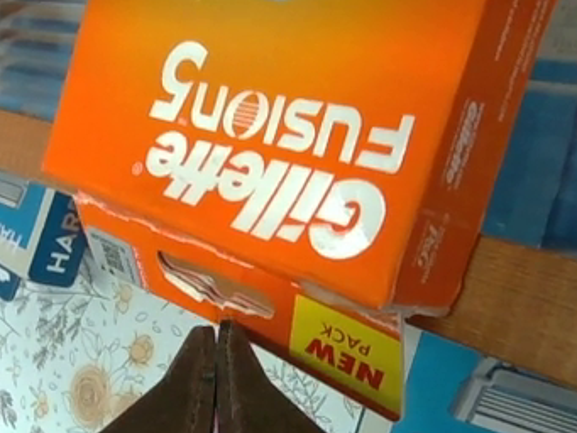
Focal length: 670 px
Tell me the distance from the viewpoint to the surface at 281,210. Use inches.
approx. 4.6 inches
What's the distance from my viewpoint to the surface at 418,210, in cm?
approx. 10.2 centimeters
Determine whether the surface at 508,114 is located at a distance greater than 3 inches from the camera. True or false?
true
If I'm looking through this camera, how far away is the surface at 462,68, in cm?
approx. 10.1 centimeters
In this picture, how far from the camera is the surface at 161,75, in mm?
approx. 141 millimeters
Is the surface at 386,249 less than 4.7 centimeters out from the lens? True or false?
false
